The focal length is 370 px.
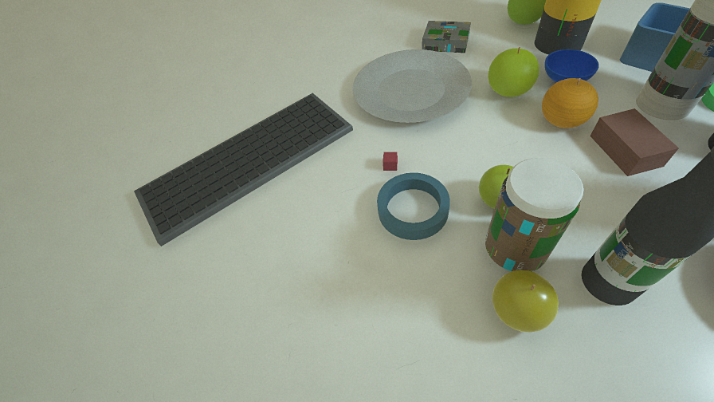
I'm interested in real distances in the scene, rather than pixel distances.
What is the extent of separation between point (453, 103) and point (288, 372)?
1.615 ft

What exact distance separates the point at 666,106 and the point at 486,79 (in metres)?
0.277

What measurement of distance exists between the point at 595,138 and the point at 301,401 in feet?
1.828

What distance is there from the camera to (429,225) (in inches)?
19.08

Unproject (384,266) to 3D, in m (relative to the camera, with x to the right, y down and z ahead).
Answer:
(0.036, 0.086, 0.484)

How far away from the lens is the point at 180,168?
61.7 centimetres

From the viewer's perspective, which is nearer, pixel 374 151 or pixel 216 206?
pixel 216 206

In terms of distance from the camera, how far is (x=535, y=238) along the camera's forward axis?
1.262ft

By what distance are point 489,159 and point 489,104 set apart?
5.19 inches

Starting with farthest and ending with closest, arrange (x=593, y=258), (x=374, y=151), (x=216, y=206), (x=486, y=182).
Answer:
1. (x=374, y=151)
2. (x=216, y=206)
3. (x=486, y=182)
4. (x=593, y=258)

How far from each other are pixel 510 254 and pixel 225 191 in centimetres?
42.1

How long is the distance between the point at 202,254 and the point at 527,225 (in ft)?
1.413

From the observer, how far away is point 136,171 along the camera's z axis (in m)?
0.651

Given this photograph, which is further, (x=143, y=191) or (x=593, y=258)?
(x=143, y=191)

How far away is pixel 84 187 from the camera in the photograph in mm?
642

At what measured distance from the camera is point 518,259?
1.400 feet

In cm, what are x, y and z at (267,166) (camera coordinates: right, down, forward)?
(-14.7, -5.7, 60.0)

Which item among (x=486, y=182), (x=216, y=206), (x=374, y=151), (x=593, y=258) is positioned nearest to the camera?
(x=593, y=258)

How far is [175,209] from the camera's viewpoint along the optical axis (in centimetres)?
56.4

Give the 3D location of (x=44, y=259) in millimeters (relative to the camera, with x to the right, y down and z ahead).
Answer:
(-478, 89, 558)

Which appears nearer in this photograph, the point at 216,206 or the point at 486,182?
the point at 486,182

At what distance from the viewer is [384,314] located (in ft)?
1.460

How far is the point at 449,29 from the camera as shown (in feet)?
2.471
